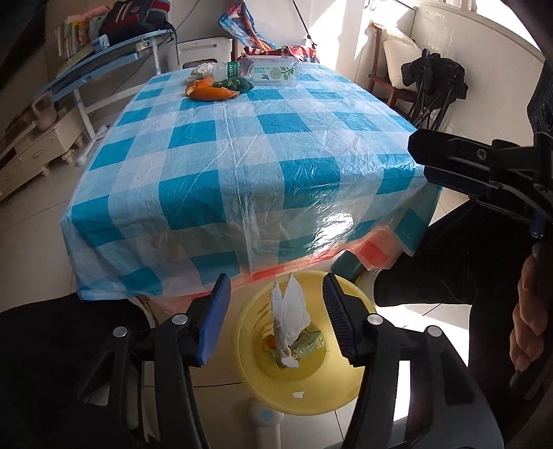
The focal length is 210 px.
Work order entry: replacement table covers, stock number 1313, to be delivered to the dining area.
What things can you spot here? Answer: There's a table with a checked cloth, a yellow bowl with a few things in it, an orange item and a clear container on the table, a chair with something dark on it, and a dark gripper.
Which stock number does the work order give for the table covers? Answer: Stock number 1313
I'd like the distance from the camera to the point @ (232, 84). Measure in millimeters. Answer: 280
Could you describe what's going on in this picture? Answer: A dark gripper is held over a yellow bowl with a crumpled whitish piece and something greenish inside it. Behind the bowl is a table covered with a blue and white checked cloth, with several small items gathered at its far end. A person's hand is partly visible at the right edge, and sunlight falls across parts of the room.
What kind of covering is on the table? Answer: A checked cloth
